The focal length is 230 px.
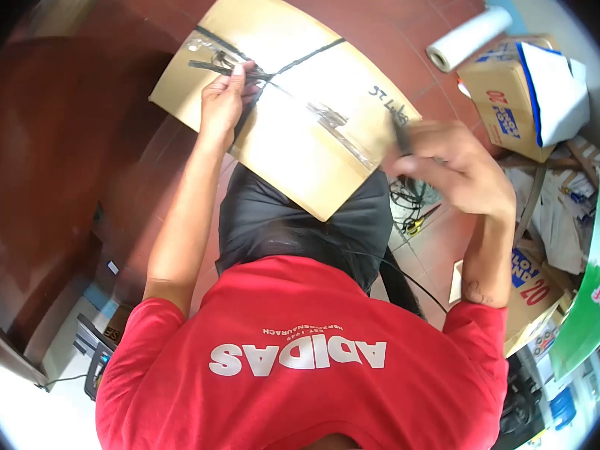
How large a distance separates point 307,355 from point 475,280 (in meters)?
0.241

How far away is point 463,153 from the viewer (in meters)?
0.143

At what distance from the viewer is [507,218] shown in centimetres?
15.2

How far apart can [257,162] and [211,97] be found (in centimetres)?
17.6

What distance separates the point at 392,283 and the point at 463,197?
46.1cm

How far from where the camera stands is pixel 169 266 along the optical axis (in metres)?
0.279

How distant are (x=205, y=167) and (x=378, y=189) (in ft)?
1.283

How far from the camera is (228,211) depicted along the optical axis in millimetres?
501

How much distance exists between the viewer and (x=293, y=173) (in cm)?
42.9

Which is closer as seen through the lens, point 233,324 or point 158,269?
point 233,324

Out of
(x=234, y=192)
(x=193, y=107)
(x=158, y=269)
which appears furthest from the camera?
(x=234, y=192)

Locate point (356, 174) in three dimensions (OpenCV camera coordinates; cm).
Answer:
(10.6, -9.6, 41.5)

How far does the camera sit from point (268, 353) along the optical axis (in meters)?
0.203

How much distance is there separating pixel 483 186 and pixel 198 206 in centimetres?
32.9

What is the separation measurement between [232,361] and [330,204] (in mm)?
333

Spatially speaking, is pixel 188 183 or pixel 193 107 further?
pixel 193 107

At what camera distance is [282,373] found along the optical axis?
0.576 feet

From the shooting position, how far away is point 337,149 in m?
0.403

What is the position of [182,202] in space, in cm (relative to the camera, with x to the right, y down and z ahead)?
(-15.9, -3.2, 28.3)

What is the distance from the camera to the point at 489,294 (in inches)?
8.71

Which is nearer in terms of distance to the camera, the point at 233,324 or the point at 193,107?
the point at 233,324

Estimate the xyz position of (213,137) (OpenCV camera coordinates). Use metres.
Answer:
(-0.114, -0.118, 0.274)

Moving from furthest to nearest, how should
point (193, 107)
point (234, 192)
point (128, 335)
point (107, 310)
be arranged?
point (107, 310), point (234, 192), point (193, 107), point (128, 335)
